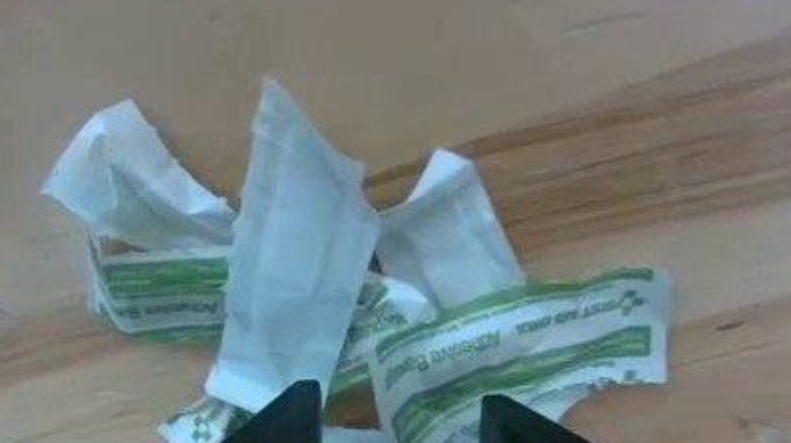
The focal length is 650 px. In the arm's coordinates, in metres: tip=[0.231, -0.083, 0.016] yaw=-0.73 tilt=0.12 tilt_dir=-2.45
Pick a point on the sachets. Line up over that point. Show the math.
Sachets: at (517, 350)
Where the gripper would land: (400, 399)
Error right in the image ≈ 0.020 m
Error up in the image ≈ 0.009 m
Image right, in the arm's axes = (cos(yaw), sin(yaw)) = (cos(-0.73), sin(-0.73)) = (0.745, -0.667)
Image up, in the arm's axes = (-sin(yaw), cos(yaw)) = (0.667, 0.745)
Move = error right × image right + error up × image up = 0.020 × (0.745, -0.667) + 0.009 × (0.667, 0.745) = (0.021, -0.007) m
Goal = tip + move = (0.231, -0.083) + (0.021, -0.007) = (0.252, -0.090) m
Distance to move = √(0.021² + (-0.007)²) = 0.022 m
Lined up to begin with (within 0.02 m)? 0.022 ≥ 0.02, so no
